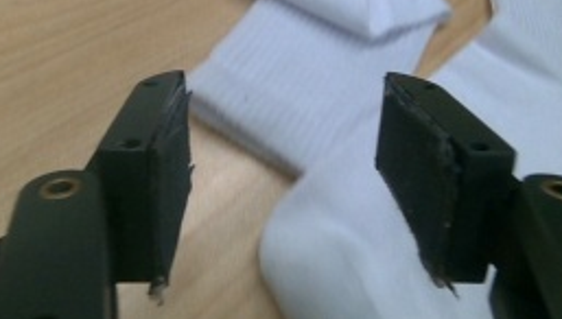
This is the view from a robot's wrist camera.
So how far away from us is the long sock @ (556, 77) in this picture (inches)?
around 8.3 in
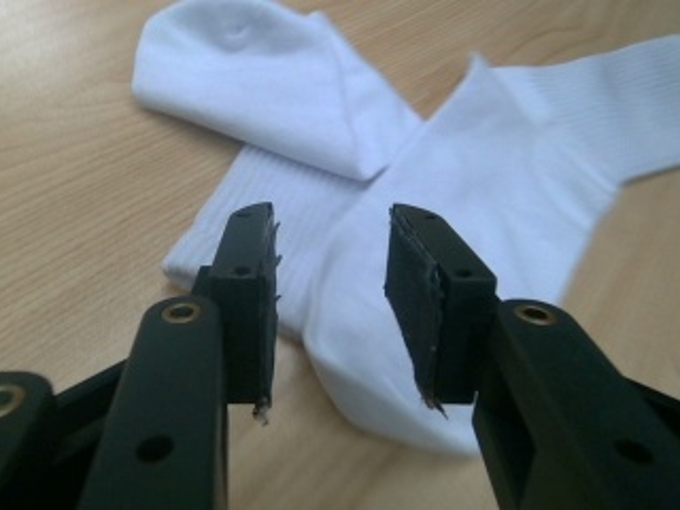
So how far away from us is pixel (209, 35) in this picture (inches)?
around 7.7 in
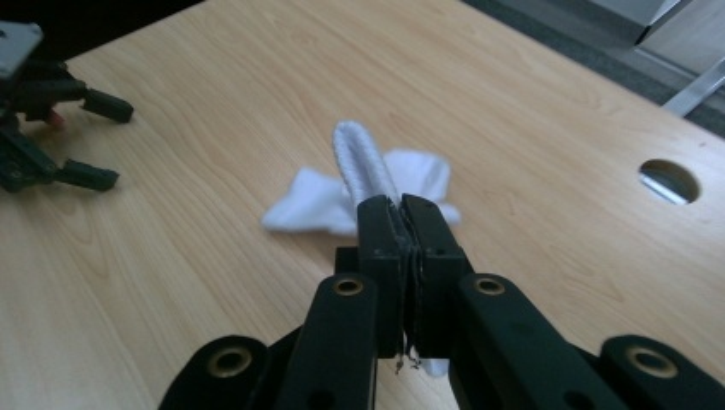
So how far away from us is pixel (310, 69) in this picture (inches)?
around 16.6 in
